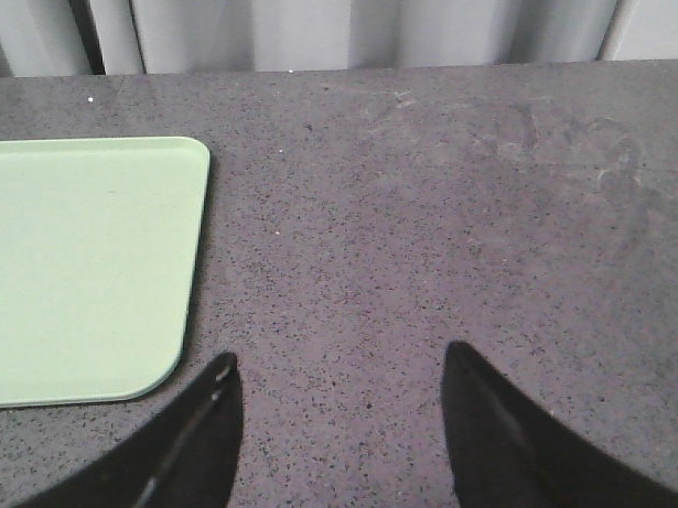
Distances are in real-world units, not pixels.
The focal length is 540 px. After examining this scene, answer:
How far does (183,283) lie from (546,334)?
261 mm

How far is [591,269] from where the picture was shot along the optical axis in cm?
42.1

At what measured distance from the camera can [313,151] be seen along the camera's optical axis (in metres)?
0.516

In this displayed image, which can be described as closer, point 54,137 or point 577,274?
point 577,274

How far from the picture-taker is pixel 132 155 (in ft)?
1.650

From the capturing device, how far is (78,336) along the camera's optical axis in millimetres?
371

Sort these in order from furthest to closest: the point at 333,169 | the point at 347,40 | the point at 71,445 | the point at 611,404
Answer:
the point at 347,40 → the point at 333,169 → the point at 611,404 → the point at 71,445

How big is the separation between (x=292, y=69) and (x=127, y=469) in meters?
0.612

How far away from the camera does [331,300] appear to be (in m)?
0.398

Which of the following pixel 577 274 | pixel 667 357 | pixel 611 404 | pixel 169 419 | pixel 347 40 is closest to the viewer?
pixel 169 419

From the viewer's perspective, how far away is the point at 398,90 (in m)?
0.590

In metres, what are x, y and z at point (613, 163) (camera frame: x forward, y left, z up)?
(0.508, -0.255, 0.084)

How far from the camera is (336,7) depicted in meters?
0.577

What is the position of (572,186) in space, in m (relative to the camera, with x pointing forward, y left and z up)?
(0.485, -0.208, 0.060)

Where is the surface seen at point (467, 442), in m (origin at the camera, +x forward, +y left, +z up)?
(0.099, -0.023, -0.034)

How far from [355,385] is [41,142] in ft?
1.208

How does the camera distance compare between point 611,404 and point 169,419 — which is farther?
point 611,404

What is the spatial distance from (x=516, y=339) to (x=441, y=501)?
124mm

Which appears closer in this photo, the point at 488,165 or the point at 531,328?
the point at 531,328

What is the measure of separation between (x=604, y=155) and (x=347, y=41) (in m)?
0.297

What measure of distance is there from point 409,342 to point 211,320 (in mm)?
140

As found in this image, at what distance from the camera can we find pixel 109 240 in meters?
0.431

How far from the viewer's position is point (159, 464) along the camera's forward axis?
0.073m
